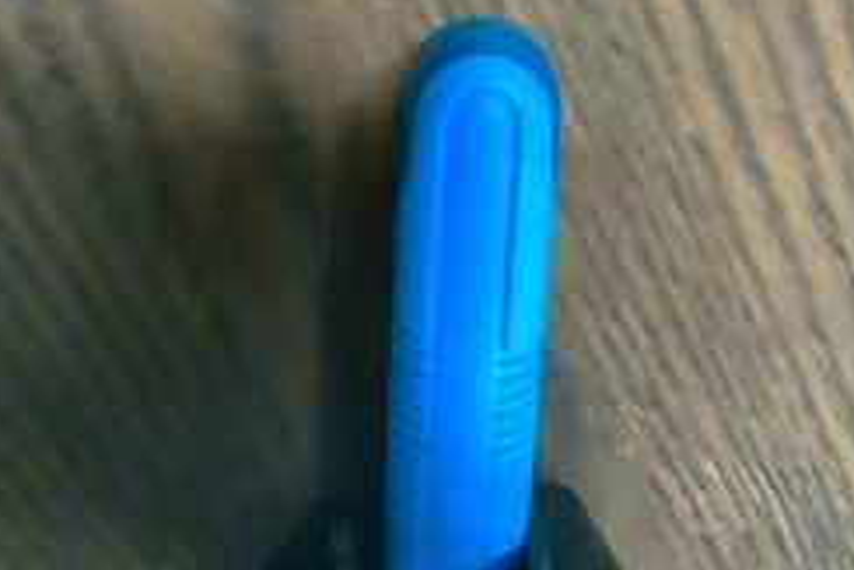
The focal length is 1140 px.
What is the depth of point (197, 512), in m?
0.099
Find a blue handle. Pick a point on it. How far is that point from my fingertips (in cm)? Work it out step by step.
Where the fingertips would meet: pixel (407, 553), depth ≈ 9.5 cm
Blue handle: pixel (477, 204), depth ≈ 7.4 cm
Forward = object depth - fingertip depth = 7.4 - 9.5 = -2.1 cm
Right of the fingertips ≈ 0.5 cm
Down from the fingertips ≈ -3.0 cm
Straight-line distance = sqrt(forward^2 + right^2 + down^2) = sqrt((-2.1)^2 + 0.5^2 + (-3.0)^2) = 3.7 cm
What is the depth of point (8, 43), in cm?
8.3
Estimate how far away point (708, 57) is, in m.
0.080
